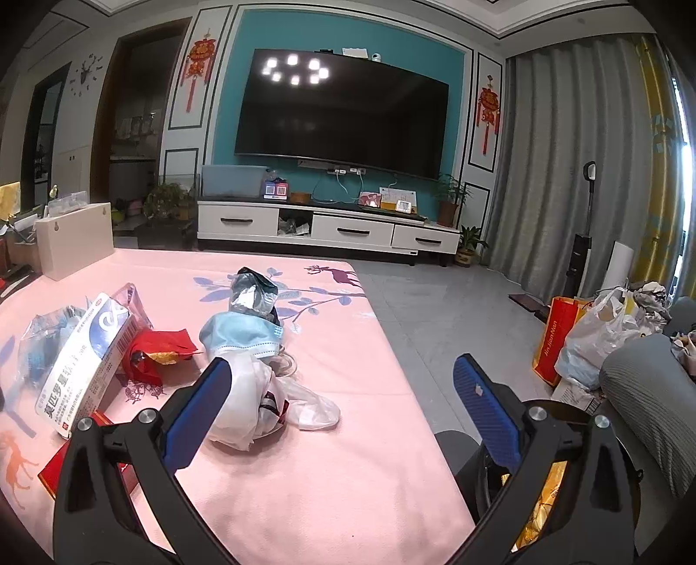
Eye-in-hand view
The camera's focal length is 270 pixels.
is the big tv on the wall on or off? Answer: it looks off
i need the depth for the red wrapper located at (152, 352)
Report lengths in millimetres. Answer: Roughly 169 mm.
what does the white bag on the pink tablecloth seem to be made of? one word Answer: plastic
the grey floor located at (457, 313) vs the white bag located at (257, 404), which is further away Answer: The grey floor is the more distant one.
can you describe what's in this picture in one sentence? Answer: a two-jawed gripper hovers near a pink-covered table with wrappers, a box, a face mask and a plastic bag on it, in a living room with a big tv on a teal wall.
